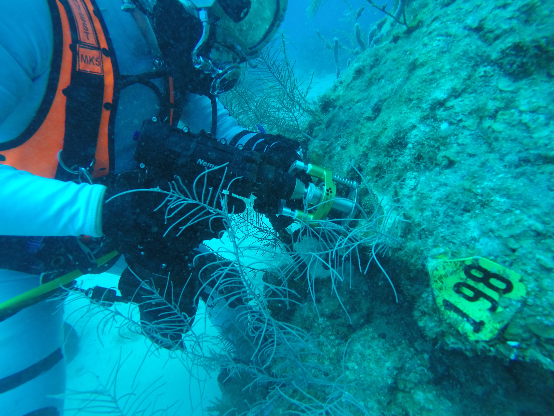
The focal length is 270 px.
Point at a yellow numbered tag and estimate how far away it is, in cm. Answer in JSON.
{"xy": [476, 294], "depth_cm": 24.7}
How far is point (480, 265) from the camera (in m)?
0.248
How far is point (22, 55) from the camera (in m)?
0.280
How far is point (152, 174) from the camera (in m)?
0.325
